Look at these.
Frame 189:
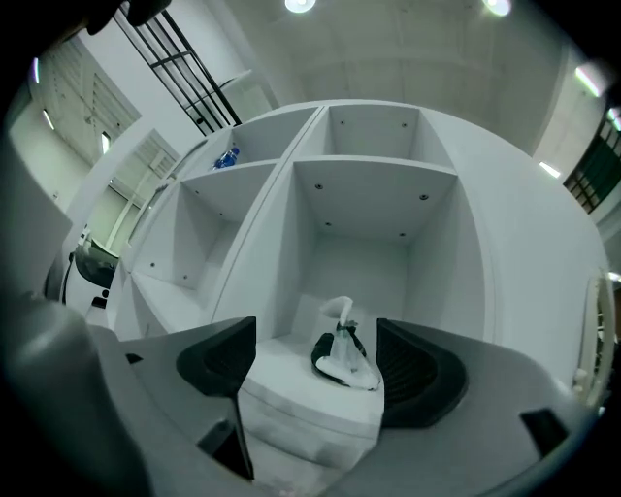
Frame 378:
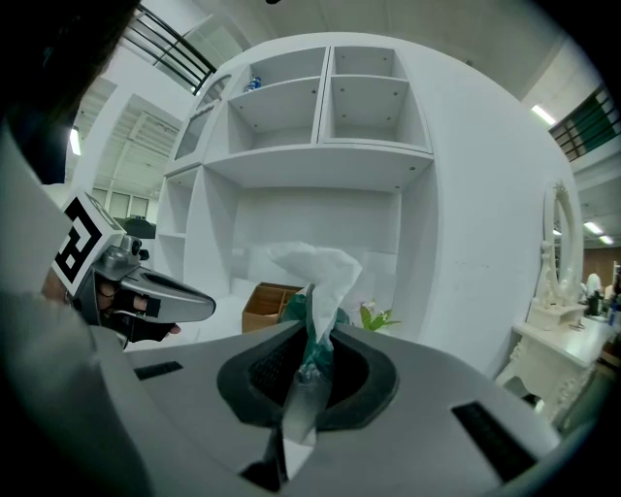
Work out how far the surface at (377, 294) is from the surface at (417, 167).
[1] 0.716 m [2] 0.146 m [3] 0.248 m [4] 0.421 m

[4] 0.421 m

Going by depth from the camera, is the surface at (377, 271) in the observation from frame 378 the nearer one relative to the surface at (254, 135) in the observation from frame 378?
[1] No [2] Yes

[2] Yes

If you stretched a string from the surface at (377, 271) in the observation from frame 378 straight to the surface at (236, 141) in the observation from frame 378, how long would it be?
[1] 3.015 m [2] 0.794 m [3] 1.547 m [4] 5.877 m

[2] 0.794 m

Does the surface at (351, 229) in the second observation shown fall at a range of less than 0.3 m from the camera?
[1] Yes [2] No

[2] No

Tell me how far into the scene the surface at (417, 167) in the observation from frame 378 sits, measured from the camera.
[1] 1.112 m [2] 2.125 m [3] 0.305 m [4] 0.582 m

[3] 0.305 m

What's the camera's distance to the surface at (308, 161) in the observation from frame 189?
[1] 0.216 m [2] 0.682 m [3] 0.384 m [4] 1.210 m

[1] 0.216 m

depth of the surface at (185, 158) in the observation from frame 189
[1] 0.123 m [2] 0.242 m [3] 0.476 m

[3] 0.476 m

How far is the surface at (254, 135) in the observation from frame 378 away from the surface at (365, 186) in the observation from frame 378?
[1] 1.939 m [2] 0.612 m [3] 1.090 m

[2] 0.612 m

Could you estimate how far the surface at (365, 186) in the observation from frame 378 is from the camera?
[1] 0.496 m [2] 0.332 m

[1] 0.496 m

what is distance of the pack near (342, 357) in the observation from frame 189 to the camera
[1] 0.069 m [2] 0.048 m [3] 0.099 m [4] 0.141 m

[4] 0.141 m

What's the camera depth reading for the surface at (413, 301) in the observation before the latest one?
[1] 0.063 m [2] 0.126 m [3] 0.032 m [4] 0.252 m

[4] 0.252 m

